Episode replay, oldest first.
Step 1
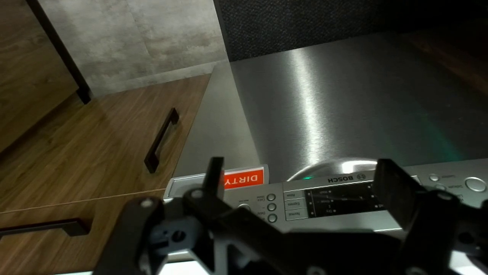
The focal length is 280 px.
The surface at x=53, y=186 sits 0.616 m from the camera.
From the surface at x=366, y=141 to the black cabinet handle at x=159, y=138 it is 0.424 m.
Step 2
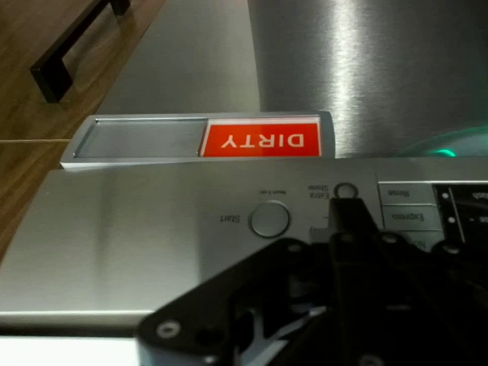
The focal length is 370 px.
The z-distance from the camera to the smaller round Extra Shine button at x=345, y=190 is 0.203 m.
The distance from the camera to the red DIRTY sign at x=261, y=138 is 0.252 m.
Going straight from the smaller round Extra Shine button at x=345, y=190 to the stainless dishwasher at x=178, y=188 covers 0.096 m.
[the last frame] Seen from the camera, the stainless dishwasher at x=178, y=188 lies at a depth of 0.223 m.
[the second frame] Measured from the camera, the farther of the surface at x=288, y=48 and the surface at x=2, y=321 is the surface at x=288, y=48.
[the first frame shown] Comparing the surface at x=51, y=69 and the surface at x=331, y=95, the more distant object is the surface at x=51, y=69.
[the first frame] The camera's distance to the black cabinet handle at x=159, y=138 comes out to 0.624 m.
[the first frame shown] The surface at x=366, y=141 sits 0.477 m from the camera.
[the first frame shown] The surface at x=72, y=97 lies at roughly 1.008 m from the camera.
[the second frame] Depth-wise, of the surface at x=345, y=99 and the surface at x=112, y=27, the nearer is the surface at x=345, y=99.
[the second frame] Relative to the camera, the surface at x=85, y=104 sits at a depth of 0.350 m.
